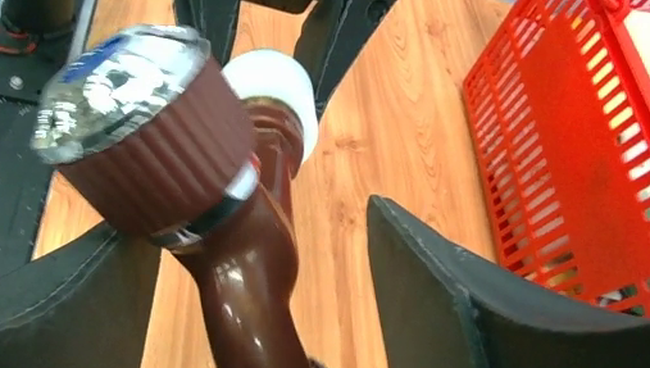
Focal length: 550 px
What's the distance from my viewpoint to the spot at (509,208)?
58.0 cm

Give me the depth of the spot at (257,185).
11.3 cm

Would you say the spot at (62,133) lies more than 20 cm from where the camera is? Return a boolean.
false

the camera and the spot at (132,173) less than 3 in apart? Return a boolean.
false

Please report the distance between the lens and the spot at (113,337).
6.3 cm

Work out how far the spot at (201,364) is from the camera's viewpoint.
42.6 cm

